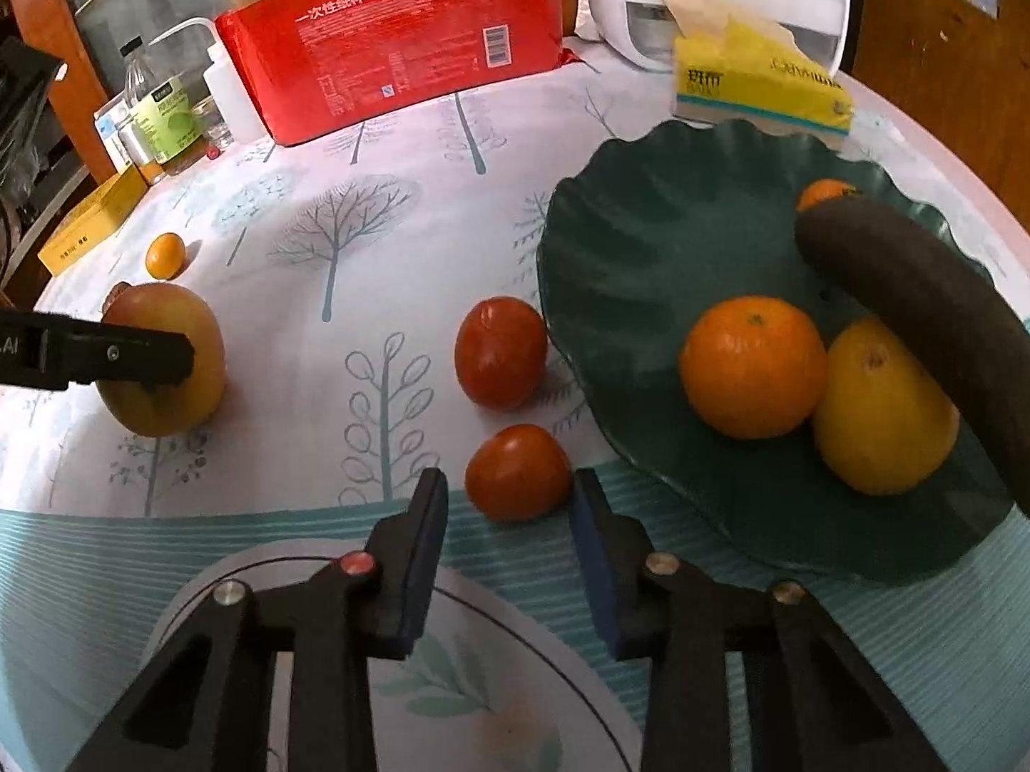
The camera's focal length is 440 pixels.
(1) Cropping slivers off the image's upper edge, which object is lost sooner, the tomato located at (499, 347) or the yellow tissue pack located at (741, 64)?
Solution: The yellow tissue pack
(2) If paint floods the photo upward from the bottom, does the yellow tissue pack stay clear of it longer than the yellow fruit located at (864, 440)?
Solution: Yes
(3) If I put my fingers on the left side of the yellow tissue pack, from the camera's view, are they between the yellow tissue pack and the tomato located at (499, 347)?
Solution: Yes
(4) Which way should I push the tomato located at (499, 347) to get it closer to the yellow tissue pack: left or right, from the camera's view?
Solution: Right
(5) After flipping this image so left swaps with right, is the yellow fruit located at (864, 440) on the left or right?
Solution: Left
